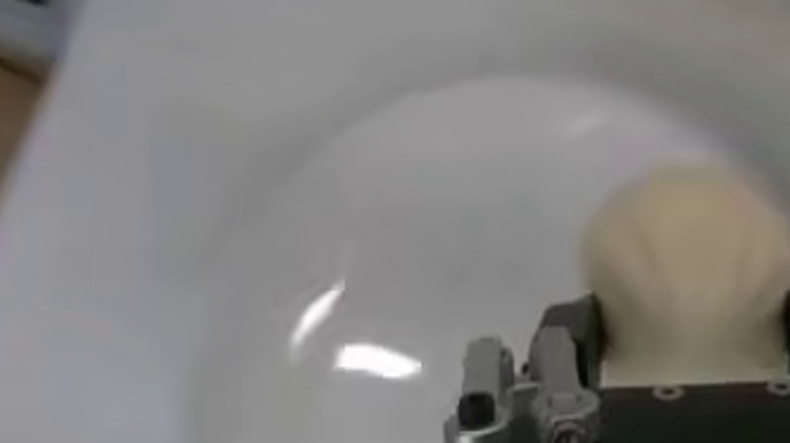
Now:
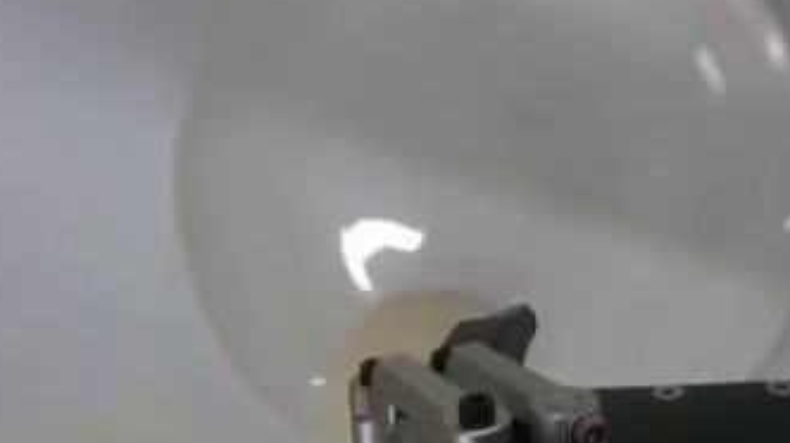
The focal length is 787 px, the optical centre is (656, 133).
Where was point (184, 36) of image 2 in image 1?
[165, 283]
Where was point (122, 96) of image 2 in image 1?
[100, 348]
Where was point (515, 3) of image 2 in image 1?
[497, 231]
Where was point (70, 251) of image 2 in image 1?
out of view
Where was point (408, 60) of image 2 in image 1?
[391, 295]
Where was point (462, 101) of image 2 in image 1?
[446, 331]
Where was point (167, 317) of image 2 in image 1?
out of view
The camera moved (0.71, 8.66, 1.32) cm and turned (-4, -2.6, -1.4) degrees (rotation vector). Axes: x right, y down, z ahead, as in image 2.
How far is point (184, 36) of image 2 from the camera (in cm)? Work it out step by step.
Same point in image 1: (165, 283)
Lens distortion: small
Corrected for the turn = (165, 283) rotated by (4, 2.6, 1.4) degrees = (215, 212)
Disparity in y = 212 − 36 = 176 px
Pixels from centre = 212 − 133 = 79 px
Depth = (focal length × move down − pixels from centre × move ahead) / disparity = (787 × 8.66 − 79 × 1.32) / 176 = (6815.42 − 104.28) / 176 = 6711.14 / 176 = 38.1 cm
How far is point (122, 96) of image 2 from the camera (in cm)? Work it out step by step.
Same point in image 1: (100, 348)
Lens distortion: small
Corrected for the turn = (100, 348) rotated by (4, 2.6, 1.4) degrees = (156, 272)
Disparity in y = 272 − 96 = 176 px
Pixels from centre = 272 − 133 = 139 px
Depth = (focal length × move down − pixels from centre × move ahead) / disparity = (787 × 8.66 − 139 × 1.32) / 176 = (6815.42 − 183.48) / 176 = 6631.94 / 176 = 37.7 cm
